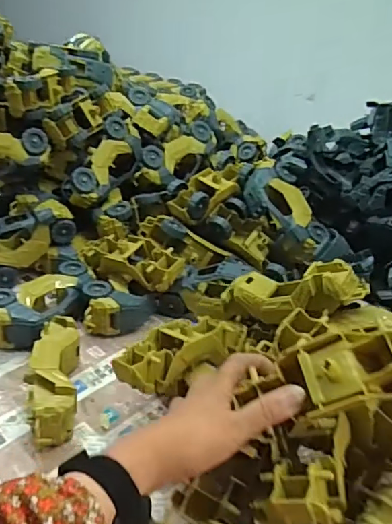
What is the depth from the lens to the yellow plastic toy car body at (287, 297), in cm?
58.4
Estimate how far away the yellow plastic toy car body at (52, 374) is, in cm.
56.1
